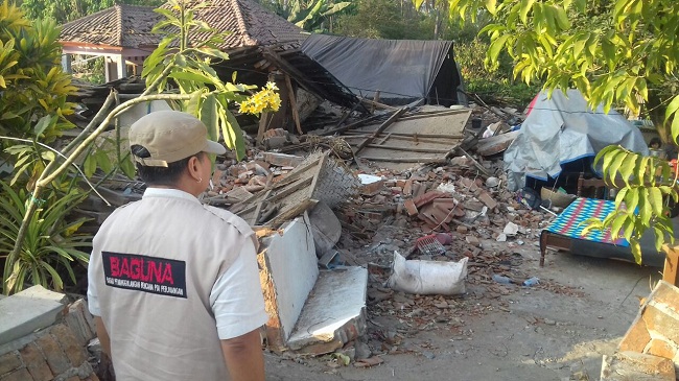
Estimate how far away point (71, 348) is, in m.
3.05
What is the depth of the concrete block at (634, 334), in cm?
414.5
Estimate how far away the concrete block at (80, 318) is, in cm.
368.0
